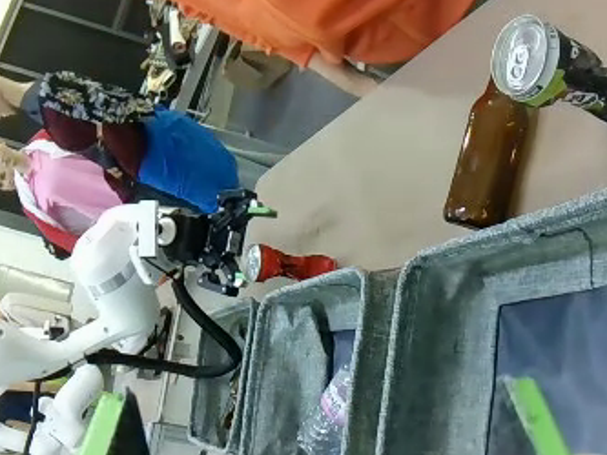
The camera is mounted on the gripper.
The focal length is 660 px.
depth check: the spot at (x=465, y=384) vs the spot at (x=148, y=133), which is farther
Ranking the spot at (x=465, y=384) and the spot at (x=148, y=133) by depth, the farther comes out as the spot at (x=148, y=133).
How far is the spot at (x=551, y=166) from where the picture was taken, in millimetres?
In camera coordinates, the spot at (x=551, y=166) has a depth of 535 millimetres.
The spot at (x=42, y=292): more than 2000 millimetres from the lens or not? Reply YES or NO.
YES
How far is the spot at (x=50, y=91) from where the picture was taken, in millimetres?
The spot at (x=50, y=91) is at a depth of 2187 millimetres.
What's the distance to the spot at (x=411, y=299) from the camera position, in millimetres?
From the lens, the spot at (x=411, y=299) is about 535 millimetres away.
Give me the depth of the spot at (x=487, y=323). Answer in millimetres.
As far as I can tell, the spot at (x=487, y=323) is 535 millimetres from the camera.
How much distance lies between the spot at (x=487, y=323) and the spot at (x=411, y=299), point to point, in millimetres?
The spot at (x=487, y=323) and the spot at (x=411, y=299) sit about 69 millimetres from each other.
